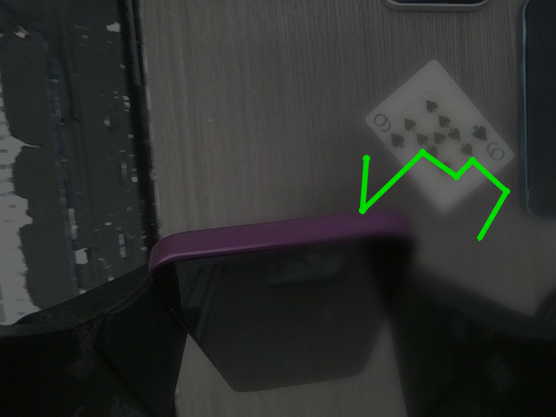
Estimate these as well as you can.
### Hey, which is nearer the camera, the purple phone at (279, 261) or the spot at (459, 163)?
purple phone at (279, 261)

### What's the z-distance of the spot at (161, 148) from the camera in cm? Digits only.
28.9

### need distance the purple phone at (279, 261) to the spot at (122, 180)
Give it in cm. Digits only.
23.3

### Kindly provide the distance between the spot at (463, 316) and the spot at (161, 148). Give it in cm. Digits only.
25.7

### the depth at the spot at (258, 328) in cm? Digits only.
13.0

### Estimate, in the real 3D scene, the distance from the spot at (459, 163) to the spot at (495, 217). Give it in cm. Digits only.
4.6

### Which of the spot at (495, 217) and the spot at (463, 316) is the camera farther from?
spot at (495, 217)

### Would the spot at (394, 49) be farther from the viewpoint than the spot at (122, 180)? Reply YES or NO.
NO

